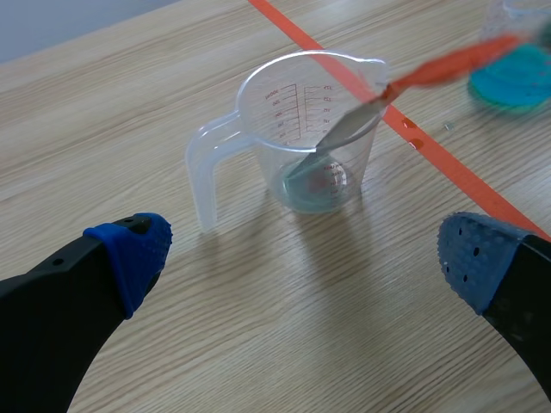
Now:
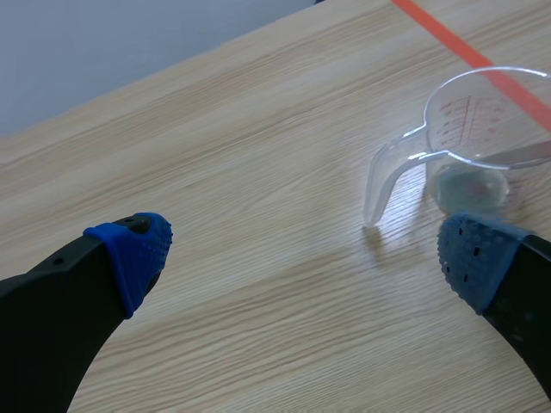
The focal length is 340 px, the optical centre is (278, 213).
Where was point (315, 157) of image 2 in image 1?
[156, 160]
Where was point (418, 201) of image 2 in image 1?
[260, 200]
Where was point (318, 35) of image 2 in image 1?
[174, 33]
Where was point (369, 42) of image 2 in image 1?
[225, 40]
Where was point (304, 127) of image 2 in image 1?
[148, 128]
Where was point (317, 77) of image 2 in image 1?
[168, 74]
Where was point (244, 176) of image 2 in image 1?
[74, 185]
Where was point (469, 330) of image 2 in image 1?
[304, 338]
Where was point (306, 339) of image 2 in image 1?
[124, 374]
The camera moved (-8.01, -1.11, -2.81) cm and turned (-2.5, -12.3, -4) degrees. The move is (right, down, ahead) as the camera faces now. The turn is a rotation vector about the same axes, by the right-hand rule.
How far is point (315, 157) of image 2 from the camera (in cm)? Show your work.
Match in image 1: (156, 160)
Lens distortion: small
Corrected for the turn = (156, 160) rotated by (2.5, 12.3, 4) degrees = (237, 142)
Shift in x = 237 - 315 = -78 px
Pixels from centre = 237 - 278 = -41 px
Depth = (focal length * move right - pixels from centre * move ahead) / shift = (340 * (-8.01) - (-41) * (-2.81)) / (-78) = (-2723.4 - 115.21) / (-78) = -2838.61 / (-78) = 36.4 cm
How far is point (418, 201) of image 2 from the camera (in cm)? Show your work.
Match in image 1: (260, 200)
Lens distortion: small
Corrected for the turn = (260, 200) rotated by (2.5, 12.3, 4) degrees = (335, 186)
Shift in x = 335 - 418 = -83 px
Pixels from centre = 335 - 278 = 57 px
Depth = (focal length * move right - pixels from centre * move ahead) / shift = (340 * (-8.01) - 57 * (-2.81)) / (-83) = (-2723.4 - (-160.17)) / (-83) = -2563.23 / (-83) = 30.9 cm
